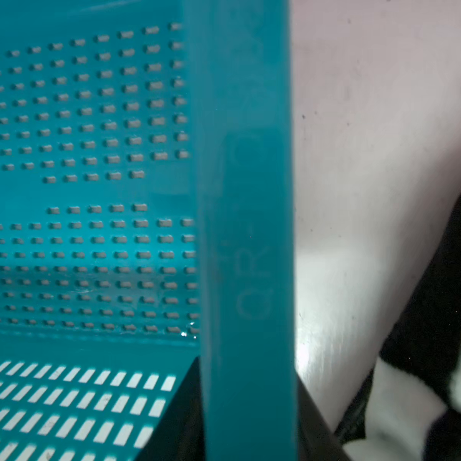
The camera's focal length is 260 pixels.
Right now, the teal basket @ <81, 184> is 12.0 centimetres from the gripper tips.
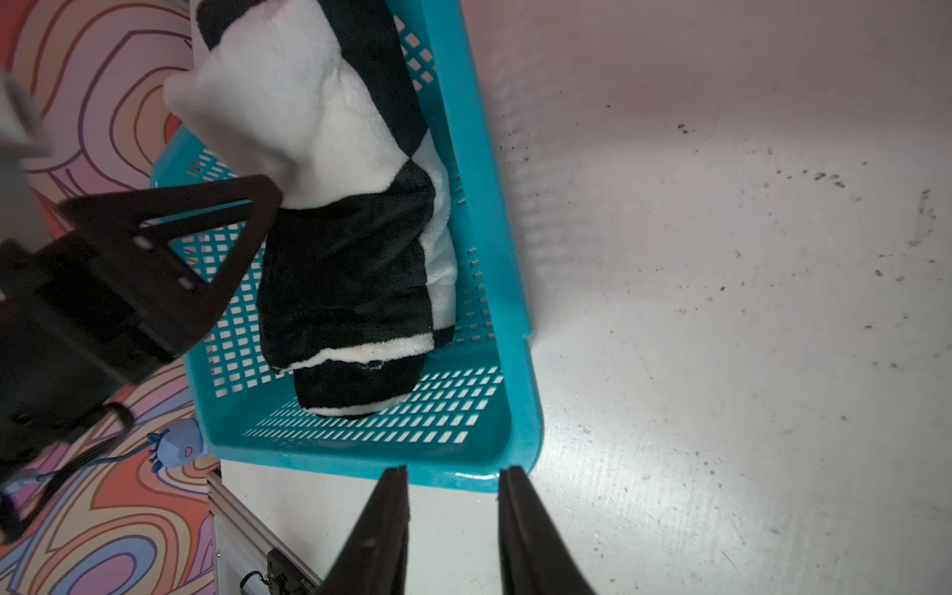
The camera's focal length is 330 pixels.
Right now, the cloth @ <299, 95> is 20.0 centimetres from the gripper tips.
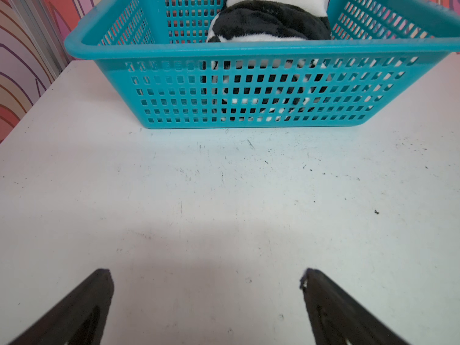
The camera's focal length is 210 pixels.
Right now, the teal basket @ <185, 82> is 15.7 centimetres from the gripper tips.
